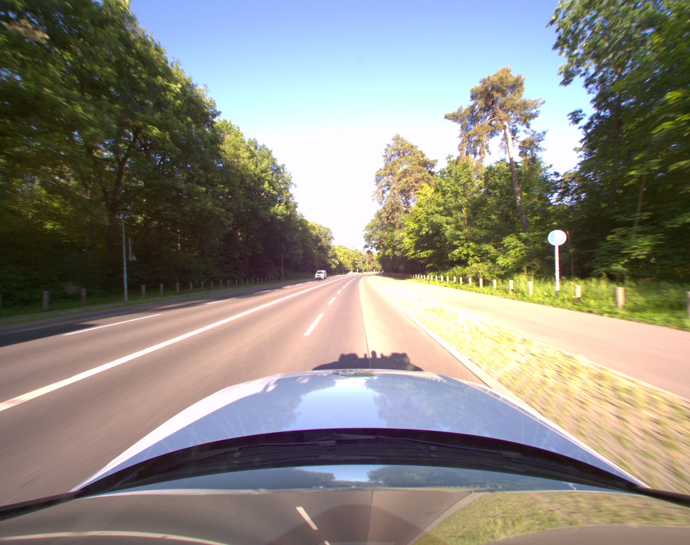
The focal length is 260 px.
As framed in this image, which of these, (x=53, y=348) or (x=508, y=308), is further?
(x=508, y=308)

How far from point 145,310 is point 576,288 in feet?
54.0

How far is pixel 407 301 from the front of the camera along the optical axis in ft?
41.4

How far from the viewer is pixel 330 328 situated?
694 centimetres

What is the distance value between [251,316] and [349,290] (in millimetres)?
11807

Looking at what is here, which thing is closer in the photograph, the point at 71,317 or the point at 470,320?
the point at 470,320

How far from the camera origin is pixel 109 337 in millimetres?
6121

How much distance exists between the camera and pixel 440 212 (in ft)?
84.5

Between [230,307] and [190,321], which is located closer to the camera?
[190,321]

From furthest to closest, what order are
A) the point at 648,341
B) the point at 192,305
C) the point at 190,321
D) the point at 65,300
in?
1. the point at 65,300
2. the point at 192,305
3. the point at 190,321
4. the point at 648,341

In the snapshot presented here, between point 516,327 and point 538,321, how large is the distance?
122 centimetres

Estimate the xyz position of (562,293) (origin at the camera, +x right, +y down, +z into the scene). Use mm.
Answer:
(8921, 928, 10815)

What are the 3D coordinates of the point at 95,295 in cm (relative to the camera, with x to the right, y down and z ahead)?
(-1706, 164, 1733)

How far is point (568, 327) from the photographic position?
6380mm

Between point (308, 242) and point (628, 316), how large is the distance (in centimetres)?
6510

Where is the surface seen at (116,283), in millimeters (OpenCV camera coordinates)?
(-17550, 947, 19442)

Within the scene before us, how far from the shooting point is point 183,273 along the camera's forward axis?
2507cm

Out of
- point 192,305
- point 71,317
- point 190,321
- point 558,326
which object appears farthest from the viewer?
point 192,305

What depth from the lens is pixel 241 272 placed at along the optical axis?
34573 mm

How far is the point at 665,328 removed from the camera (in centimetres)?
603

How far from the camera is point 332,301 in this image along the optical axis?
12972 mm

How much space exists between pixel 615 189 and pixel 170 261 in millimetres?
33148

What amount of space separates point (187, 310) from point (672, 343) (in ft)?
44.7
